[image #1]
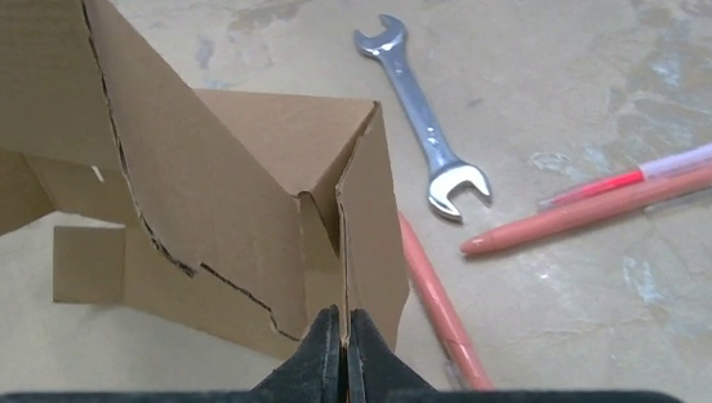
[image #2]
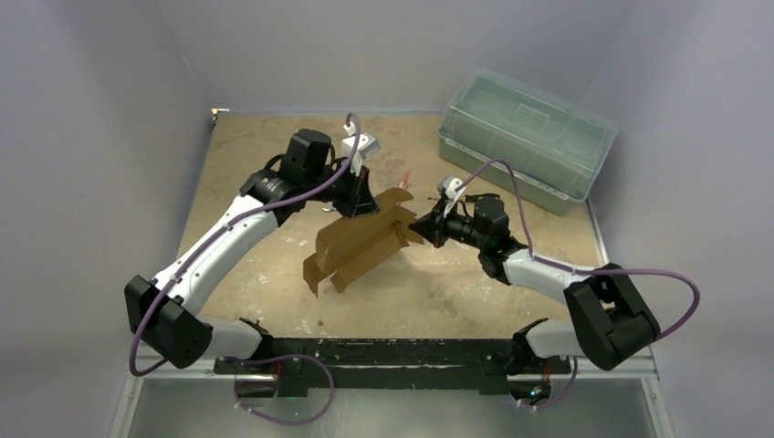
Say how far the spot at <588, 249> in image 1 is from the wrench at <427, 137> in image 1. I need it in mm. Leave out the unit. 109
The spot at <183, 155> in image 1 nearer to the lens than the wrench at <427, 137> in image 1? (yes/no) Yes
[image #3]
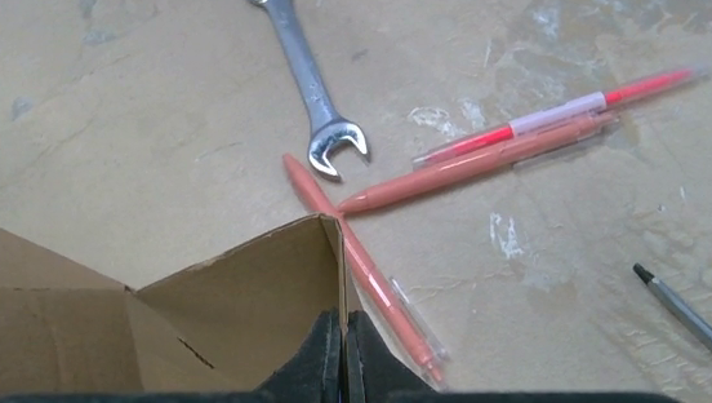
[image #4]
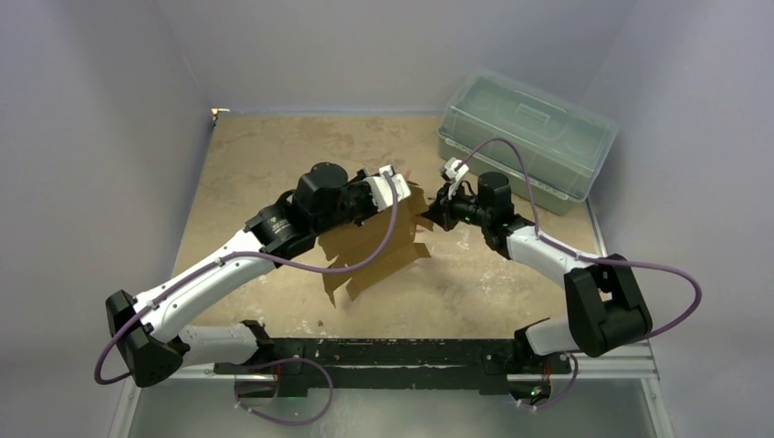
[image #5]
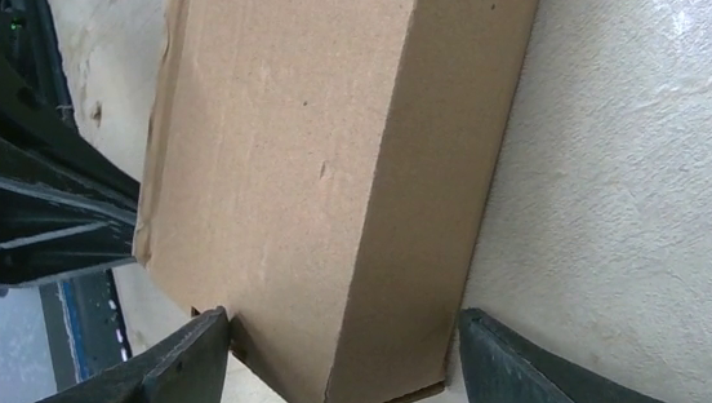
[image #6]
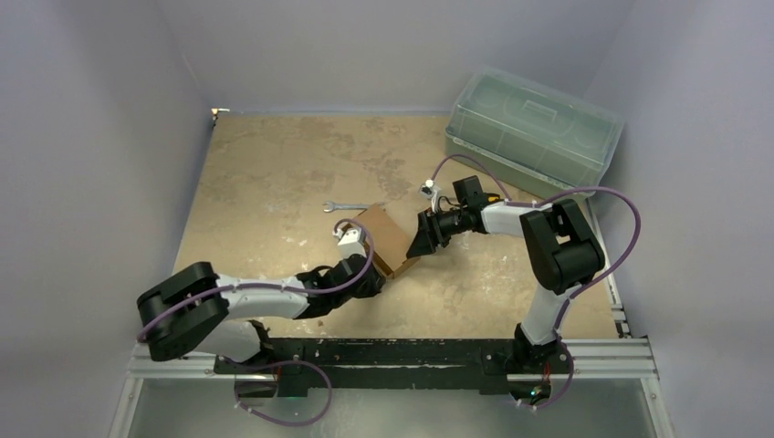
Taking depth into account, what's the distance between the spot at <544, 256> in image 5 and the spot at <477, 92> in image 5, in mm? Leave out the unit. 46
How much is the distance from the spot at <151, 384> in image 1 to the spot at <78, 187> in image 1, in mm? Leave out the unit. 115
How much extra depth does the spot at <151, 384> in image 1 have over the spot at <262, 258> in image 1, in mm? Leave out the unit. 142
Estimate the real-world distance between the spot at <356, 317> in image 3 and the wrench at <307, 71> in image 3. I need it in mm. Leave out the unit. 224
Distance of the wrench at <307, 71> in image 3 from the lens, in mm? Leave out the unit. 330
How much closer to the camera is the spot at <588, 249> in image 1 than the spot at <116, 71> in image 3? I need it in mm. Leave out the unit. 95
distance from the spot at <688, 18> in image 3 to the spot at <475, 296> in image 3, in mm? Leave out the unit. 190
